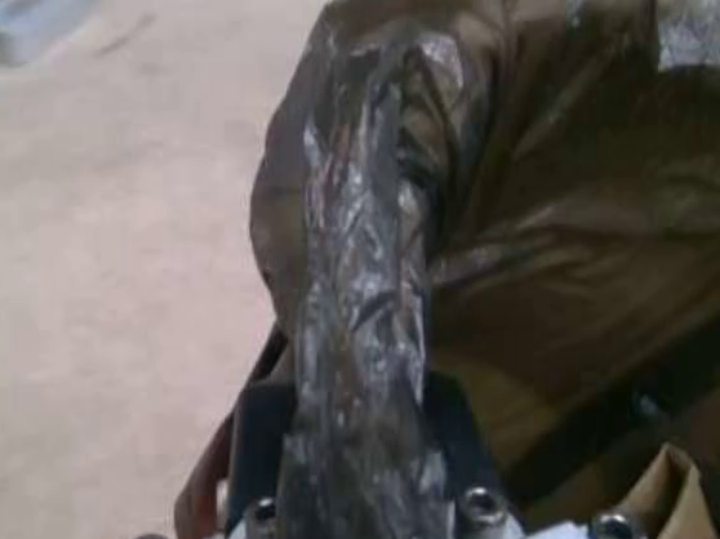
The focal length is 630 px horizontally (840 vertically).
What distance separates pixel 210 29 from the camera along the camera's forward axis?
1325 mm

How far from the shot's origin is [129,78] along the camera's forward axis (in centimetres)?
112.8

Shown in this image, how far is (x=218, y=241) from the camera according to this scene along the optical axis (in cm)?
85.1

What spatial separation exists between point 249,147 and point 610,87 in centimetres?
91.0

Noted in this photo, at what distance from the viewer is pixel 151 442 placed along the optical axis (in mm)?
612

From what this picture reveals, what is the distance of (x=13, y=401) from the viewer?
0.612 m

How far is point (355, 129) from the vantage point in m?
0.119

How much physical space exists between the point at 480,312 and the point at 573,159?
42 mm

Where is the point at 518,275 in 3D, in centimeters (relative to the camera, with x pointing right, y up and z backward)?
(4.4, -0.2, -18.2)

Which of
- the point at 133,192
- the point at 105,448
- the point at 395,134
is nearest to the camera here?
the point at 395,134

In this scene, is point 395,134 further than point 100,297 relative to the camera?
No

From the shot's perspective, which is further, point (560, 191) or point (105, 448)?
point (105, 448)

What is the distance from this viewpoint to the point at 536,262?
18.2 cm

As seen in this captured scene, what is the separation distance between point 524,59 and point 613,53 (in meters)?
0.021

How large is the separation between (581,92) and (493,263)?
4.2 cm

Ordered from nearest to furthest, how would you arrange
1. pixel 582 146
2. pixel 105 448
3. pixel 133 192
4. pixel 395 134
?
pixel 395 134, pixel 582 146, pixel 105 448, pixel 133 192

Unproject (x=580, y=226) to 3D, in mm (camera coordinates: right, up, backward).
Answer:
(58, 8, -177)

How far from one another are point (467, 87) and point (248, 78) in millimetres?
1124

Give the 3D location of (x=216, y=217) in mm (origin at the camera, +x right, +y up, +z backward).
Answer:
(-205, 56, -887)

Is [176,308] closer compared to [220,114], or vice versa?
[176,308]

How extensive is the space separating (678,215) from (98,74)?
112.2 cm

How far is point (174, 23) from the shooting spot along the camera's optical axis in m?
1.316

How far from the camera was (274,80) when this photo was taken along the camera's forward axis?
47.49 inches
